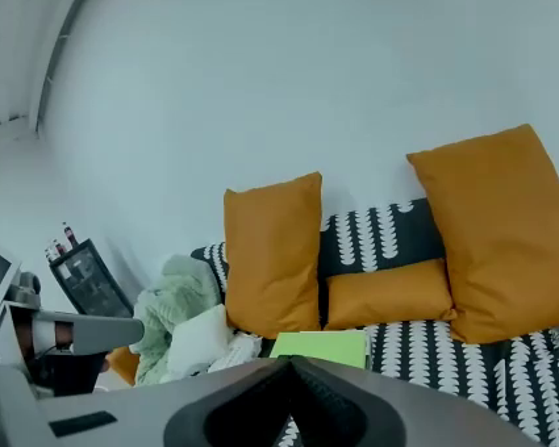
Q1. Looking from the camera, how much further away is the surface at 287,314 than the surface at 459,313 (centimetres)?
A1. 19 centimeters

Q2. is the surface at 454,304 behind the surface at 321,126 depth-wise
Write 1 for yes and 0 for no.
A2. 0

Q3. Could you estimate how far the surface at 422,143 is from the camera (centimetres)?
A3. 48 centimeters

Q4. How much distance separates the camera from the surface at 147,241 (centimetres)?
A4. 125 centimeters

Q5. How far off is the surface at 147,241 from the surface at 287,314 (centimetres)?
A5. 119 centimeters

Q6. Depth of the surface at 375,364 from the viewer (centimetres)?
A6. 36 centimeters

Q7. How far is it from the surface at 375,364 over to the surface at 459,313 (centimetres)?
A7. 24 centimeters

